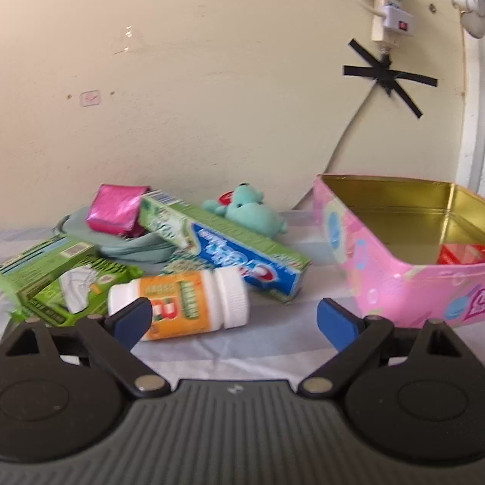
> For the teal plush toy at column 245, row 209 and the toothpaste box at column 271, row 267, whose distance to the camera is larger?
the teal plush toy
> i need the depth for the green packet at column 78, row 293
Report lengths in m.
0.242 meters
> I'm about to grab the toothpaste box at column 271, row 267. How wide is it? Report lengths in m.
0.047 meters
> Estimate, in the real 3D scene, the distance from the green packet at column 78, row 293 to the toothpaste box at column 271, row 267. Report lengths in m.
0.186 meters
